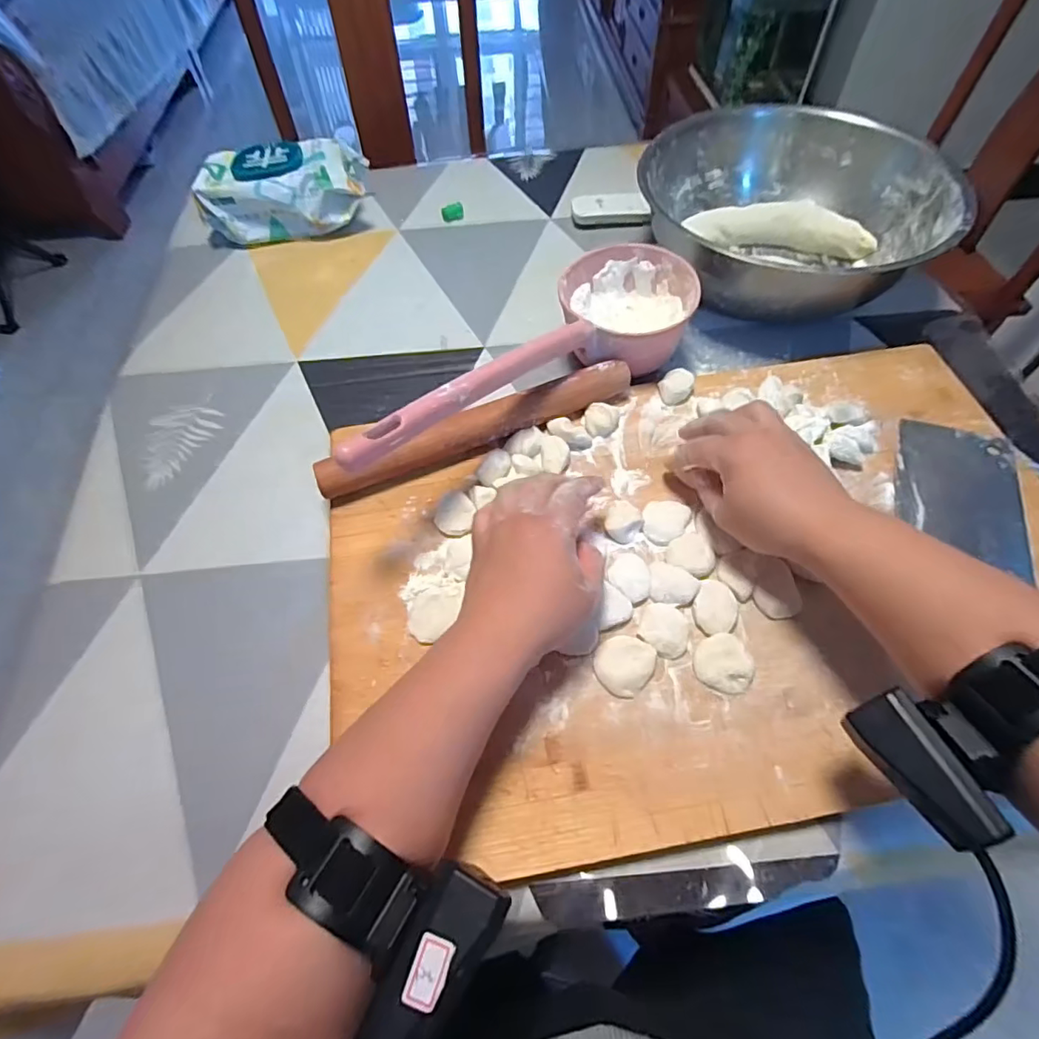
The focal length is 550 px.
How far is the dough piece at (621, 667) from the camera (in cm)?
36.2
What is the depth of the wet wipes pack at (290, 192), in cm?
66.2
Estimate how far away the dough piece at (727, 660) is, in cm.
35.9
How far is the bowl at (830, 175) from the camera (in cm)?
58.8
